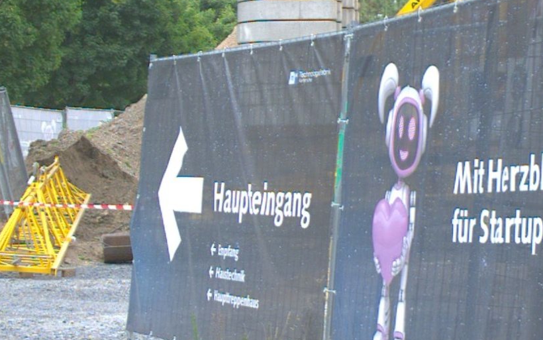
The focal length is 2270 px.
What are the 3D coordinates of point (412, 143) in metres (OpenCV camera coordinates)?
(0.66, -0.12, 10.60)

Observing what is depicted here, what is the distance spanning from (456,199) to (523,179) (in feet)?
2.96

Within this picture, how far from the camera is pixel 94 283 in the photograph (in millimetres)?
23190

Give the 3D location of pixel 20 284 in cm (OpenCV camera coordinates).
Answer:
(-255, 115, 2302)

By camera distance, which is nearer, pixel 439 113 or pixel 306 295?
pixel 439 113

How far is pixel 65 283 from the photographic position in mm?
22971

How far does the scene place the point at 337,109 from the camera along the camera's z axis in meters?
11.7

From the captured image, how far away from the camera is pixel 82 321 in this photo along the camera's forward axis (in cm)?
1966

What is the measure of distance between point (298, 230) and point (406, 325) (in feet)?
5.72

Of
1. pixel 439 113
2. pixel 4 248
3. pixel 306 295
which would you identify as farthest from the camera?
pixel 4 248

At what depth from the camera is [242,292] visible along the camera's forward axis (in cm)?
1297

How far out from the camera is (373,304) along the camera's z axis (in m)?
11.0

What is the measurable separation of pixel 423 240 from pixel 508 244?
115cm

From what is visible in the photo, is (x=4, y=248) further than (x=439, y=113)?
Yes

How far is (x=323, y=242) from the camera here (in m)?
11.8

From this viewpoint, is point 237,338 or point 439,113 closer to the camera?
point 439,113

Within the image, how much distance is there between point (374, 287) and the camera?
10936 millimetres

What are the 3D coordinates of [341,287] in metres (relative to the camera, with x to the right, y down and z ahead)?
(0.35, 0.59, 11.44)

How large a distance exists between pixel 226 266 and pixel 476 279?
12.3 ft

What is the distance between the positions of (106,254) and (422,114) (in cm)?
1773

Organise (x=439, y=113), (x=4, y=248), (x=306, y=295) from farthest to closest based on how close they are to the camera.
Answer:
(x=4, y=248) → (x=306, y=295) → (x=439, y=113)

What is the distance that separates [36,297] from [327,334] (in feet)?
35.2

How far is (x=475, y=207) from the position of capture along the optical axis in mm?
9762
